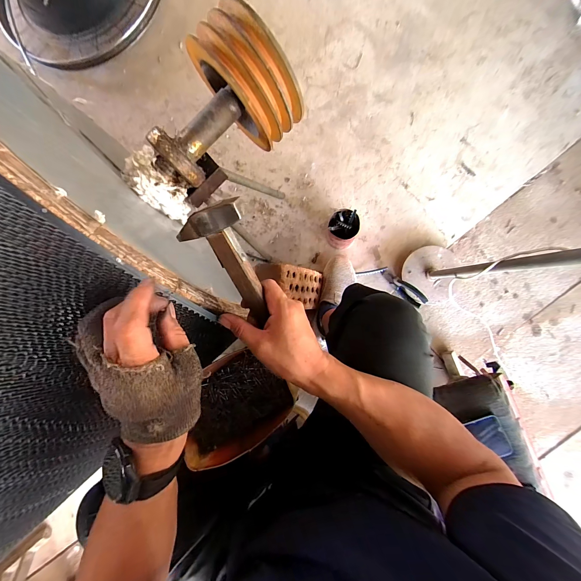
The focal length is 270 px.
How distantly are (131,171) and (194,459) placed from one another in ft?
1.577

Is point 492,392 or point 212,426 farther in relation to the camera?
point 492,392

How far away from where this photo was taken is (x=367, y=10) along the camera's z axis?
2.754 feet

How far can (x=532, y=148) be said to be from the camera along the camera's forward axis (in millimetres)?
769

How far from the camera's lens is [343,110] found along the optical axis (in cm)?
83.8

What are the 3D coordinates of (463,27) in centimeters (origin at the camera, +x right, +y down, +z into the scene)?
(51.9, -78.8, 80.3)

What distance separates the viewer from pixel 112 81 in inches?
37.52

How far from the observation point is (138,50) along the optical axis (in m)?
0.919

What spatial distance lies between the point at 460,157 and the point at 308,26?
2.105ft

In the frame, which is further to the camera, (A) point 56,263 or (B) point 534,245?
(B) point 534,245

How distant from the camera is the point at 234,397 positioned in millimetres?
452

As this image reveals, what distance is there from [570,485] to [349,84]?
1316mm

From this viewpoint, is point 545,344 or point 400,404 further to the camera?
point 545,344

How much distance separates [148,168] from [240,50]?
0.740 feet

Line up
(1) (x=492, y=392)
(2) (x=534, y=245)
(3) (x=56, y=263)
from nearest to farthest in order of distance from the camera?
(3) (x=56, y=263) < (1) (x=492, y=392) < (2) (x=534, y=245)

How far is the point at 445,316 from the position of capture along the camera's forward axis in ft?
2.555

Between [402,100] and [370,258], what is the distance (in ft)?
1.627

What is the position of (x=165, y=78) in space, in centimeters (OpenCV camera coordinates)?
(-42.7, -72.7, 91.8)

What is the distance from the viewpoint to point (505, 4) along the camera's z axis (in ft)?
2.603

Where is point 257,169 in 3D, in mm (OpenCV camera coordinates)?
(-110, -397, 878)

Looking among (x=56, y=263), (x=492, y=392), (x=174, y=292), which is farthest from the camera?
(x=492, y=392)

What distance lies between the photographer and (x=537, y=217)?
2.500 ft

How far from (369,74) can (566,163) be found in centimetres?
62.0
